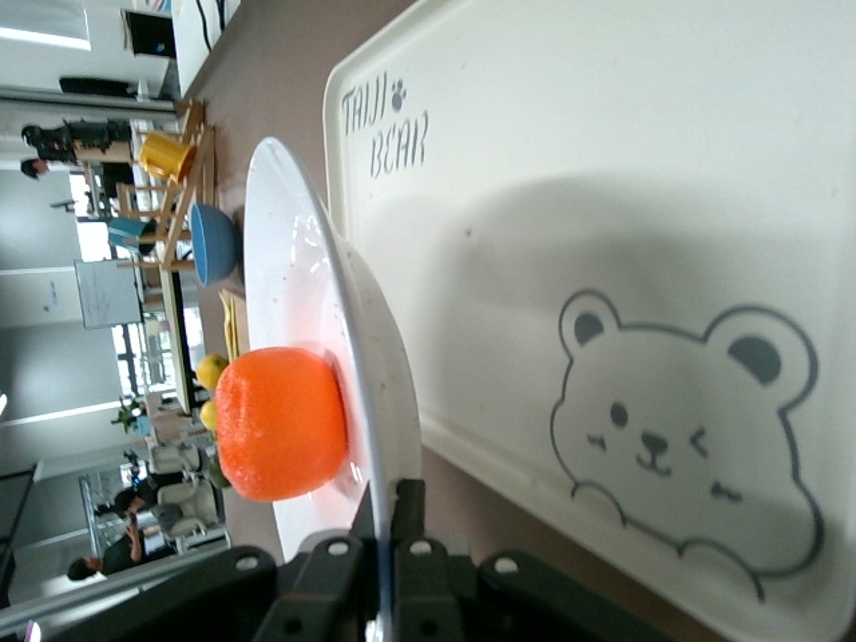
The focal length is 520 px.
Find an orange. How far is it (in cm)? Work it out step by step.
Position in the image: (278, 420)
Endpoints: (267, 348), (294, 498)
Apparent size = sqrt((294 - 267)^2 + (498 - 348)^2) = 152 px
Real size ≈ 6.8 cm
Distance from the camera = focal length * real size / apparent size = 520 * 6.8 / 152 = 23.3 cm
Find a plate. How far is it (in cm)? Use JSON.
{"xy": [297, 266], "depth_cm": 25.0}
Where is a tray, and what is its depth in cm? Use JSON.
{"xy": [644, 240], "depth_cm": 19.7}
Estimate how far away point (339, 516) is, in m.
0.235
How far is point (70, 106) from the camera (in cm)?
94.4
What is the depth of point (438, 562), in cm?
11.3
